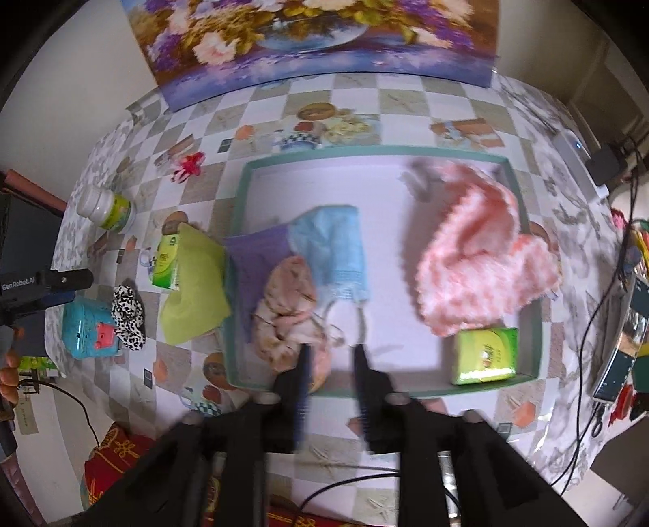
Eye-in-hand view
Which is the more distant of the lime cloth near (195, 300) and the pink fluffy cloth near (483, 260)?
the lime cloth
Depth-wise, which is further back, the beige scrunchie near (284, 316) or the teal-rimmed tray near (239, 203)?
the teal-rimmed tray
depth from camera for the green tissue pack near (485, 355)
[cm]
17.6 cm
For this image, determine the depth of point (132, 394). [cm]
25.7 cm
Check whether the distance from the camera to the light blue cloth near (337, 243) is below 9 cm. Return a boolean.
false
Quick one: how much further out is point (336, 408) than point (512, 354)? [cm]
4.5 cm
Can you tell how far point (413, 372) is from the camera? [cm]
20.8 cm
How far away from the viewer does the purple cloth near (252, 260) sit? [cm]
21.4 cm
